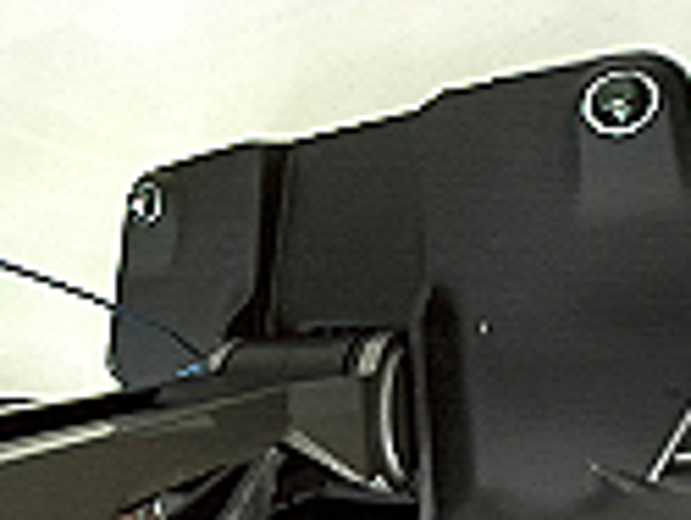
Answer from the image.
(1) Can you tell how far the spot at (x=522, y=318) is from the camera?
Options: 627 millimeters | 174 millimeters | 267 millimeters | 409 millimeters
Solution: 409 millimeters
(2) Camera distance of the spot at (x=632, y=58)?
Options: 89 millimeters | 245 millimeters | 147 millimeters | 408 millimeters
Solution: 408 millimeters
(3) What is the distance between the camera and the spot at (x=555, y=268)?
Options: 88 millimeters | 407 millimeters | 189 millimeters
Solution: 407 millimeters
